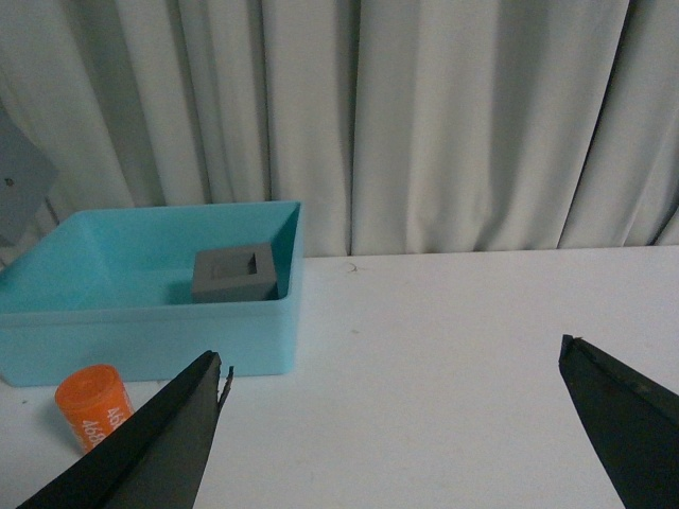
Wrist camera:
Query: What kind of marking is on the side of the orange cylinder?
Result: Pale printed lettering
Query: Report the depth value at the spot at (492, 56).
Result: The camera is separated from the spot at (492, 56) by 50.5 cm.
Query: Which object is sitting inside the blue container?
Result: A dark grey block
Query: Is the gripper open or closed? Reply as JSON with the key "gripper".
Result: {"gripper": "open"}
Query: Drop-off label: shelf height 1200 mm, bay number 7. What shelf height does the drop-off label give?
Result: The label gives a shelf height of 1200 mm.
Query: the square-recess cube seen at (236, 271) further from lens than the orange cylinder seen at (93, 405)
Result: Yes.
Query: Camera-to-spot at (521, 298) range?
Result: The spot at (521, 298) appears at a camera distance of 55.8 cm.
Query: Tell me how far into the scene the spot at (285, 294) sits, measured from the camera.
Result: From where the picture was taken, the spot at (285, 294) is about 57.1 cm away.
